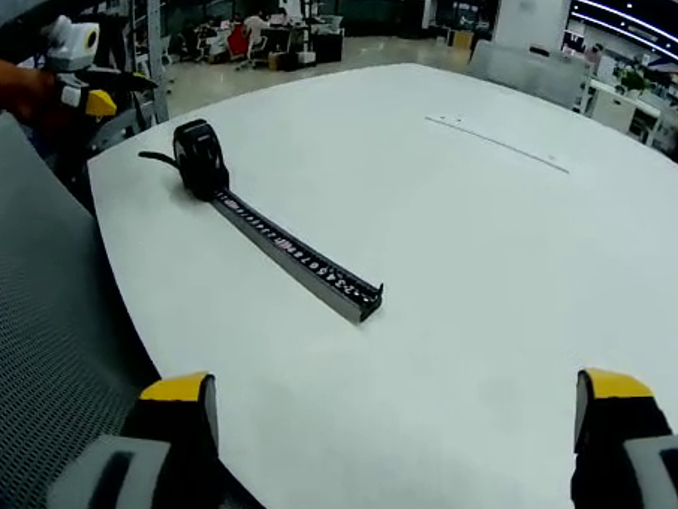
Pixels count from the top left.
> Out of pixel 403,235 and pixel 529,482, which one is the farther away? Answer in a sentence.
Pixel 403,235 is further.
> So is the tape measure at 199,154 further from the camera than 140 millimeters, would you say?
yes
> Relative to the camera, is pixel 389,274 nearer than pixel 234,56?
yes
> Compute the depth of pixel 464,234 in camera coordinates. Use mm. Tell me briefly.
Estimated at 308 millimeters.
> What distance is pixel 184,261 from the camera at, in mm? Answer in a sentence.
That's 287 millimeters.
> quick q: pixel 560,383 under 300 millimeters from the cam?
yes
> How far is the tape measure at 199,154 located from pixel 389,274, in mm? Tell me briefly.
Straight line: 252 millimeters.
